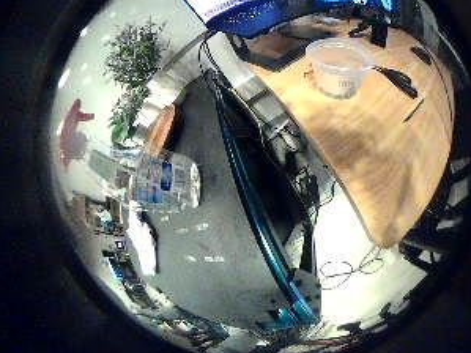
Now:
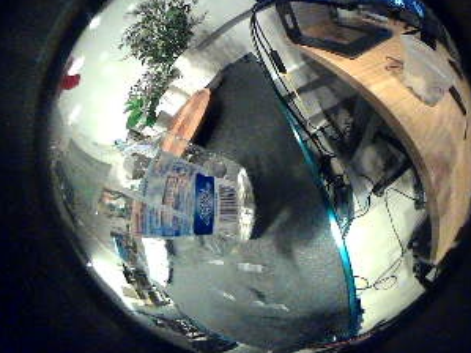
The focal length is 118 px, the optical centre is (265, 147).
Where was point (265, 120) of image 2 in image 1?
[209, 129]
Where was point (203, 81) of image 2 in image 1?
[171, 98]
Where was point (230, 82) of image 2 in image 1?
[192, 97]
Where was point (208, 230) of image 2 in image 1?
[167, 189]
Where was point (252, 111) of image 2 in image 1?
[203, 122]
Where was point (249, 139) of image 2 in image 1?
[199, 143]
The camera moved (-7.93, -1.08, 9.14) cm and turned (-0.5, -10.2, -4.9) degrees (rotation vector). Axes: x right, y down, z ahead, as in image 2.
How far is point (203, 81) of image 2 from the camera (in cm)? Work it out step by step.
In image 1: (171, 98)
Lens distortion: too large to triangulate
Depth ≈ 30.7 cm
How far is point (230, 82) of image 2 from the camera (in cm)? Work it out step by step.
In image 1: (192, 97)
Lens distortion: too large to triangulate
Depth ≈ 32.4 cm
